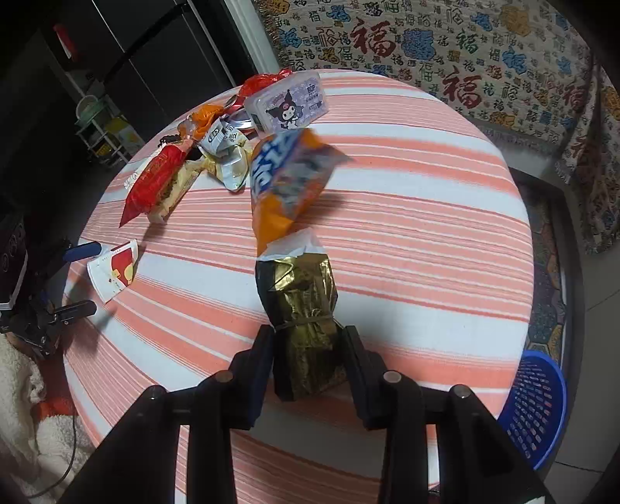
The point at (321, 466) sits 10.2 centimeters from the camera.
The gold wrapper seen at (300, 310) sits 10.5 centimeters from the camera.
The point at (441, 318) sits 11.8 centimeters from the camera.
